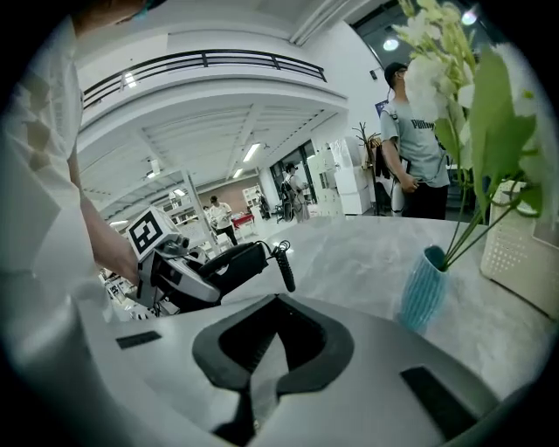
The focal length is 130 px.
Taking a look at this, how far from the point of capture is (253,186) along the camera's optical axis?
4.283 metres

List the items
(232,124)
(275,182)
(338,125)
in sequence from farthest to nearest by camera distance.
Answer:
(275,182) → (338,125) → (232,124)

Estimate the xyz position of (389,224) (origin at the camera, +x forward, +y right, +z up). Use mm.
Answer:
(397, 399, 4)

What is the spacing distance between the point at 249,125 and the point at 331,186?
7.351ft

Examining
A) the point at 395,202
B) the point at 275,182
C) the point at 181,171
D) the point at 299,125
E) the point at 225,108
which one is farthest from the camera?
the point at 275,182

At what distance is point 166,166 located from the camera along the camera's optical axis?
7.588ft

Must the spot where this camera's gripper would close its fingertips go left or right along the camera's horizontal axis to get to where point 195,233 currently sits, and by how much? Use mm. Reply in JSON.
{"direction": "left", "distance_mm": 927}

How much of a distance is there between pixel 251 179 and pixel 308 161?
199.9 centimetres

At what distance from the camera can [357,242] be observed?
0.380m

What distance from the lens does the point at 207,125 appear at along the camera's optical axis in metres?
1.855

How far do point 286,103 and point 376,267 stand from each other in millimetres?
2677

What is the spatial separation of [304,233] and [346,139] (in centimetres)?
270.8

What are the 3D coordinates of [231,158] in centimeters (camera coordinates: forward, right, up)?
(352.3, -142.8, 199.4)

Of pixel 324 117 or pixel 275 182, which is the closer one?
pixel 324 117

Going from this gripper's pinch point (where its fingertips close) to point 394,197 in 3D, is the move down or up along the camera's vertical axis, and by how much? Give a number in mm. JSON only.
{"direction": "up", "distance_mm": 272}

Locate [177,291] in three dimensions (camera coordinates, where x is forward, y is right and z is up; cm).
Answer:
(16.8, -16.2, -10.4)

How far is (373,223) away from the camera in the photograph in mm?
454

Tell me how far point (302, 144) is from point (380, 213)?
2.877m

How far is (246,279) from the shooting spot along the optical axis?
20.7 cm

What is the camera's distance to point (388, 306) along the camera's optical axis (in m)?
0.161

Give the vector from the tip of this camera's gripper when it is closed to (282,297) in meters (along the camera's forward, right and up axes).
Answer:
(-0.009, 0.009, -0.003)

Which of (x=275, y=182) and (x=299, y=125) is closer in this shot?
(x=299, y=125)

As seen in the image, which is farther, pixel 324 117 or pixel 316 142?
pixel 316 142

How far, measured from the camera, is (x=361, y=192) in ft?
8.049

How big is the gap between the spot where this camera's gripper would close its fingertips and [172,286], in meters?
0.178

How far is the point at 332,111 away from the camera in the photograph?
87.85 inches

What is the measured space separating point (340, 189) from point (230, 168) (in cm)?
316.5
